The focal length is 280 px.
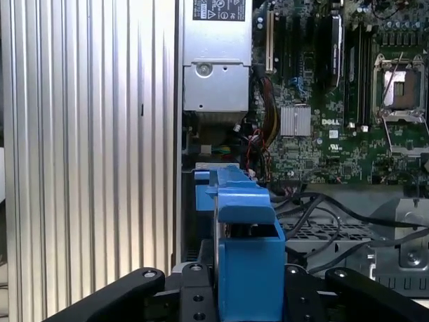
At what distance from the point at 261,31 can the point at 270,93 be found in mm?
119

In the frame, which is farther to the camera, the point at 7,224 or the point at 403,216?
the point at 7,224

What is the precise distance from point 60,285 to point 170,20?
1.455 ft

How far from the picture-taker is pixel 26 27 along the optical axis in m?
0.421

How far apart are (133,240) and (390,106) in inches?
17.29

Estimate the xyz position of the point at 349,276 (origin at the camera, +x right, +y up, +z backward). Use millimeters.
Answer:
(52, -44, -106)

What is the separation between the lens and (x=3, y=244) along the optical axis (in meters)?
0.448

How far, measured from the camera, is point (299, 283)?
0.330 ft

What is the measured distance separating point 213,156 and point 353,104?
0.217 metres

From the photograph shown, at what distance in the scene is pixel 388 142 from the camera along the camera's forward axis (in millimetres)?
421

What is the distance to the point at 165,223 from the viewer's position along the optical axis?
43.0cm

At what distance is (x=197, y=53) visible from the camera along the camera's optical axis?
265 millimetres

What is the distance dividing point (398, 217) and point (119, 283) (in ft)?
1.160

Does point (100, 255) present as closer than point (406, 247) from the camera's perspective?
No

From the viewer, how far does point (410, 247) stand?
33.8 cm

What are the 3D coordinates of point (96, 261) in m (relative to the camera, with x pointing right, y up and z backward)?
(-0.184, -0.157, -0.425)

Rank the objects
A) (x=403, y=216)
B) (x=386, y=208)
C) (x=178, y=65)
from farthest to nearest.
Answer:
1. (x=386, y=208)
2. (x=403, y=216)
3. (x=178, y=65)

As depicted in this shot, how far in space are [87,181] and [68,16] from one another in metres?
0.253

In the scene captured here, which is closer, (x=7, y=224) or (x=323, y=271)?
(x=323, y=271)

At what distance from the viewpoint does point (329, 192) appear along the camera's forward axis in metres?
0.431

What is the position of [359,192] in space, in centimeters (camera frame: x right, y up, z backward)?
(22.5, -4.9, -43.2)

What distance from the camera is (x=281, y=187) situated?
0.418m

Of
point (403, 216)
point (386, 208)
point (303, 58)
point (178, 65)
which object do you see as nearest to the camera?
point (178, 65)
